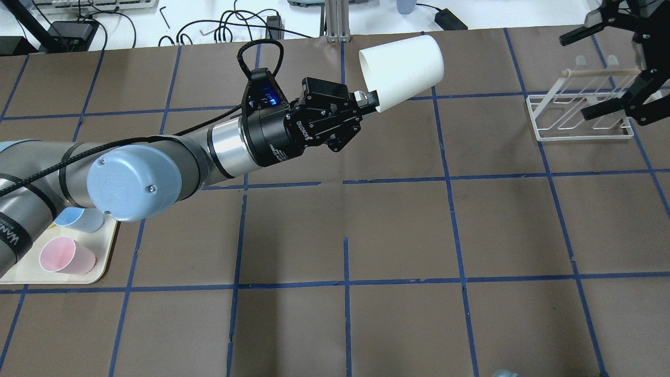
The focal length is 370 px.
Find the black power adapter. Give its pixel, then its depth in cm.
(448, 21), 115.2 cm
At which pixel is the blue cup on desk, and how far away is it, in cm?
(404, 7), 118.0 cm
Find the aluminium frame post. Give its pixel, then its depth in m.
(337, 11), 0.971 m
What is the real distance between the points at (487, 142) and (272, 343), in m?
0.681
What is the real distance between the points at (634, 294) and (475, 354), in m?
0.354
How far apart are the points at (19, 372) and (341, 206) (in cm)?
74.4
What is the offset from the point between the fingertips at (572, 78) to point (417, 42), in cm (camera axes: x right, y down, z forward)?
-17.6, -4.1, -0.2
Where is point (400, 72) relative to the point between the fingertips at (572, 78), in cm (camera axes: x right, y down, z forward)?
-19.7, -0.4, -0.9
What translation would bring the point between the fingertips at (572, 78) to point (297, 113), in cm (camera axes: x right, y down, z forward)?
-31.5, 3.2, 3.8
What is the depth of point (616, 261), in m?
0.775
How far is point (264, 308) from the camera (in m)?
0.773
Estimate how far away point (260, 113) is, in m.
0.466
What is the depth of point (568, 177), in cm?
86.2
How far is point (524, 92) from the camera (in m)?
0.958
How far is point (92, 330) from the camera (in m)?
0.771
